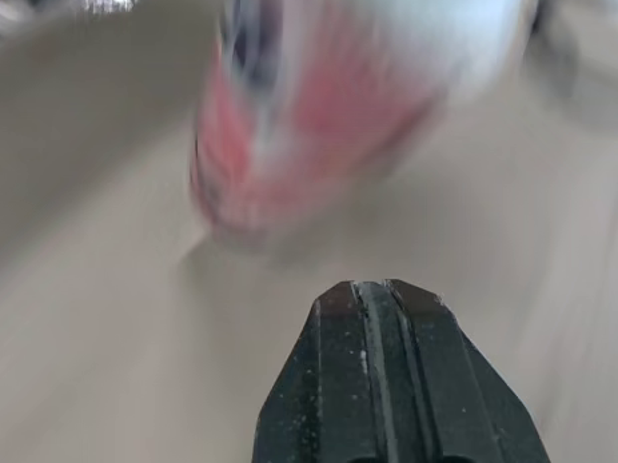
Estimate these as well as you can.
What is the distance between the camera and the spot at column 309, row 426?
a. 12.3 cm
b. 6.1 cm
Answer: b.
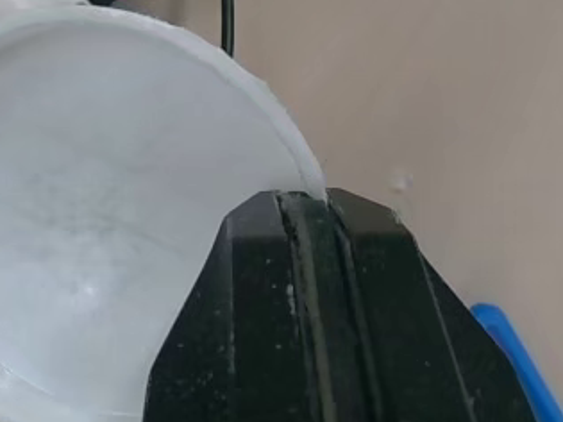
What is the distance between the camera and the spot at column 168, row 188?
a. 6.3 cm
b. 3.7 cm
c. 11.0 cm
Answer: c.
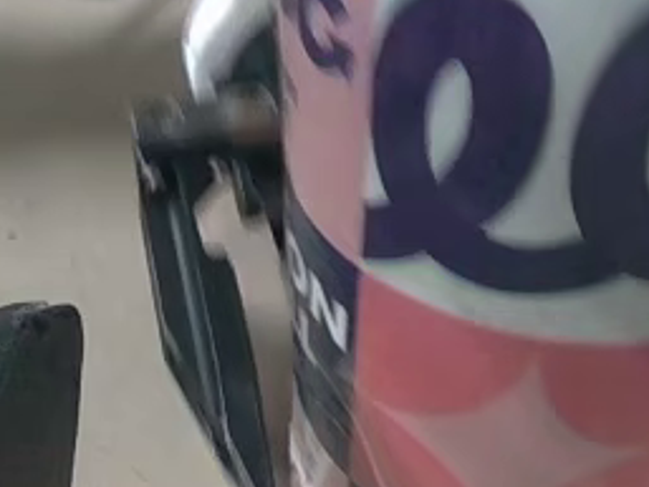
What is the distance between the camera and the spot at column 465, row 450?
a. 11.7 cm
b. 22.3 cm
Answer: a.
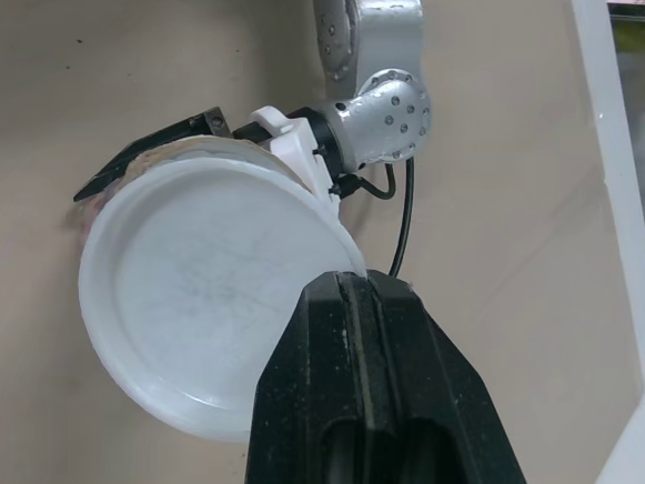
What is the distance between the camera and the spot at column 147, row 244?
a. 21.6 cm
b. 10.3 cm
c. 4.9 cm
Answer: b.
